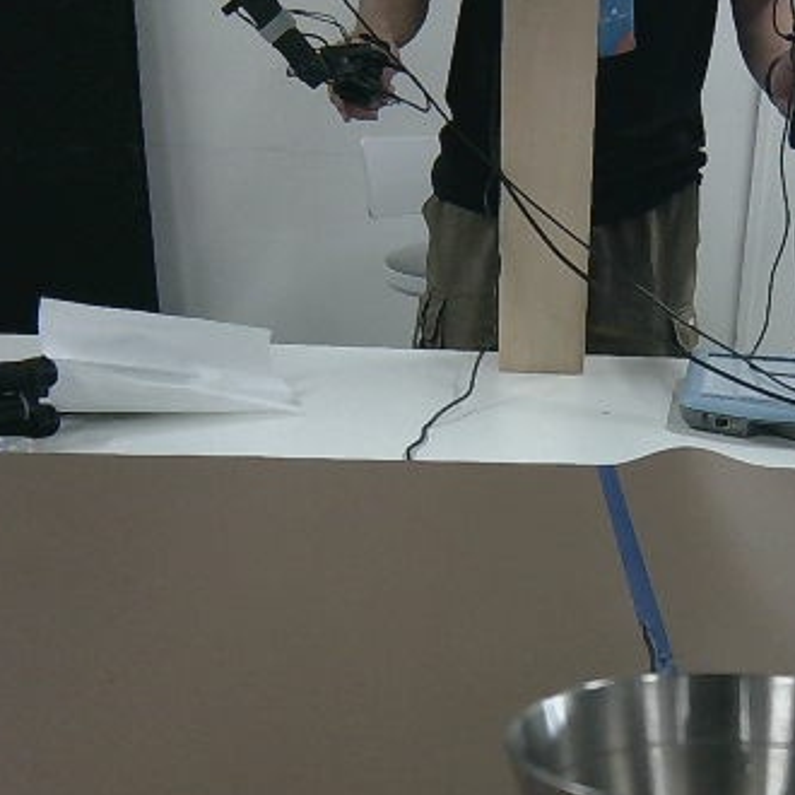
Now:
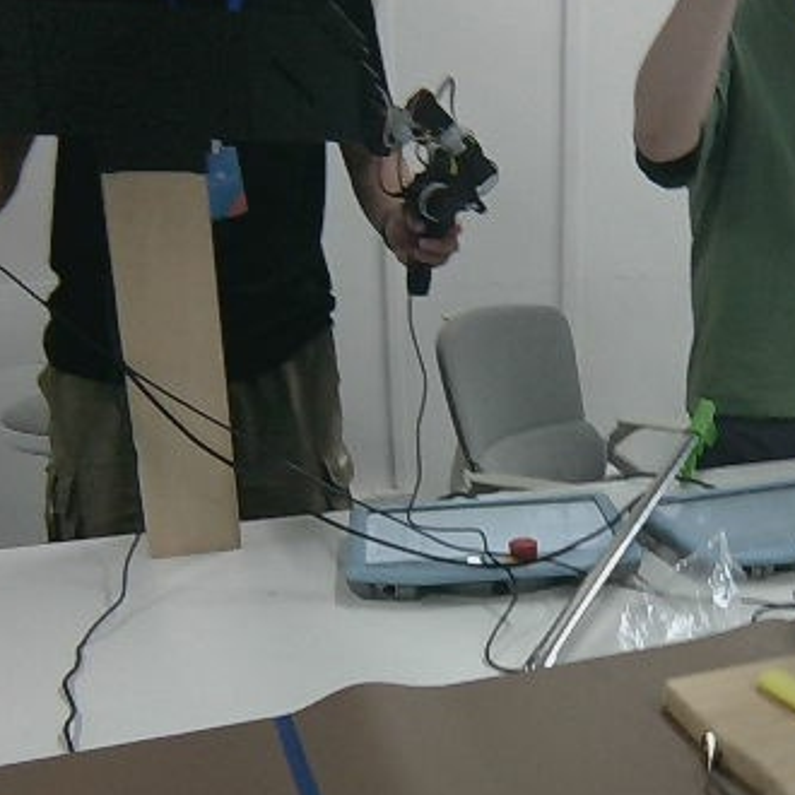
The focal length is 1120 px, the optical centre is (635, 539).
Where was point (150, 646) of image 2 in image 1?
[489, 436]
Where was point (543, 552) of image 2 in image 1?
out of view
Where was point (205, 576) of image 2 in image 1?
[547, 392]
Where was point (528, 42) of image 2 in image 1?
out of view
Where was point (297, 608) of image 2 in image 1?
[630, 427]
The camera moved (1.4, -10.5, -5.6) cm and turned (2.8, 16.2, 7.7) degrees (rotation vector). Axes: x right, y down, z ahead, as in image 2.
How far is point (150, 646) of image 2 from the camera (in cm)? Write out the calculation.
Same point in image 1: (489, 436)
Lens distortion: small
Corrected for the turn = (489, 436) rotated by (-2.8, -16.2, -7.7) degrees = (137, 530)
Shift in y = 530 - 646 = -116 px
Pixels from centre = 530 - 539 = -9 px
Depth = (focal length * move down - pixels from centre * move ahead) / shift = (1120 * (-10.5) - (-9) * (-5.6)) / (-116) = (-11760 - 50.4) / (-116) = -11810.4 / (-116) = 101.8 cm
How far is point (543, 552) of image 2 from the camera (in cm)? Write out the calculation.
Same point in image 1: out of view, so can't triangulate
Estimated depth ≈ 117.7 cm
